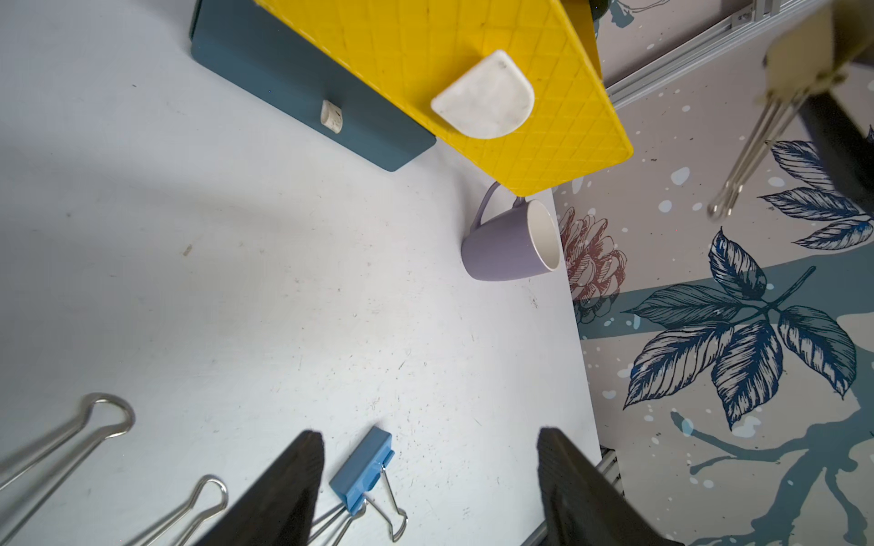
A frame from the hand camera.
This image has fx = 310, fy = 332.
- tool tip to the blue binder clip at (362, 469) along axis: 0.077 m
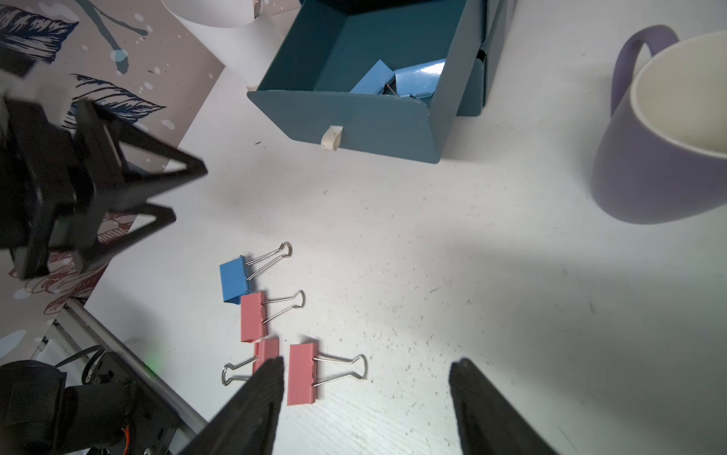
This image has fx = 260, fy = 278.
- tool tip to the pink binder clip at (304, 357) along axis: 0.115 m
